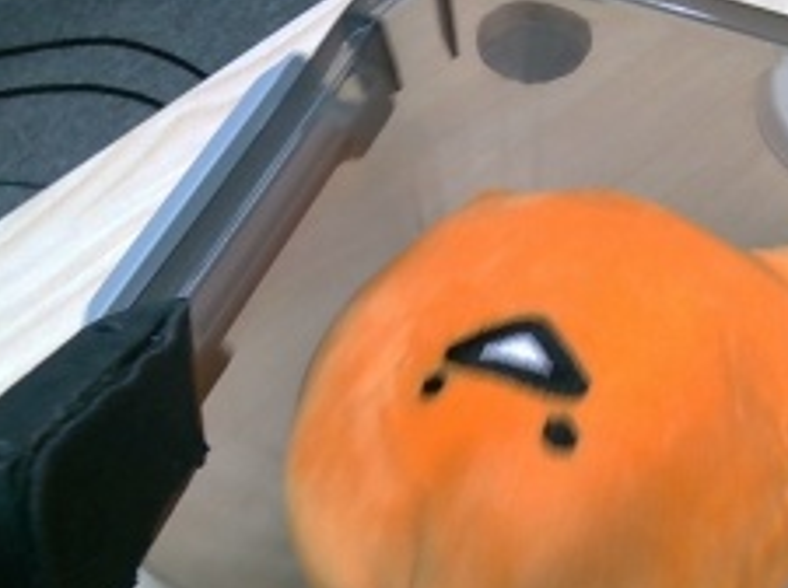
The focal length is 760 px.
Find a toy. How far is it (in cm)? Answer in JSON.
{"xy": [565, 460], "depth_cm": 13.1}
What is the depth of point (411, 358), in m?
0.153
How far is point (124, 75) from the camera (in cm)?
119.7
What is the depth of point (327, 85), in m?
0.171
